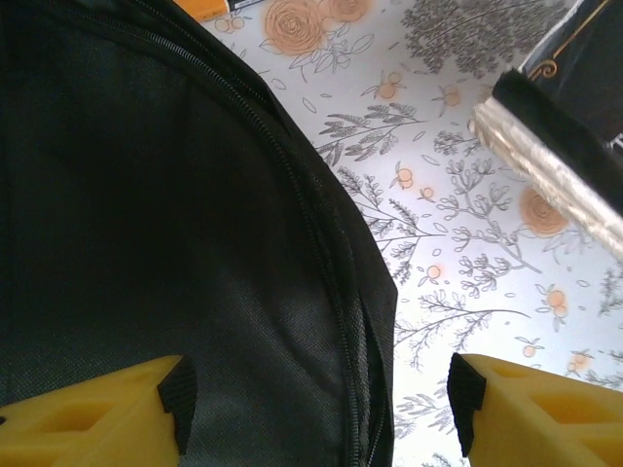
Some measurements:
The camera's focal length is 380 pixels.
> Range to the spot at pixel (78, 347), in centimetres? Digits only.
15.2
> For this image, determine the depth of the spot at pixel (304, 118). Use centimetres. Digits only.
25.6
> From where this photo was taken, how far away is the spot at pixel (588, 402), in centimetres? Digits only.
6.7
> The spot at pixel (516, 105) vs the spot at pixel (457, 228): is the first one farther from the camera? (yes/no)
no
> The spot at pixel (371, 411): less than 34 centimeters from camera? (yes/no)
yes
> Does the gap between the lens and the spot at pixel (316, 47) exceed 30 centimeters? (yes/no)
no
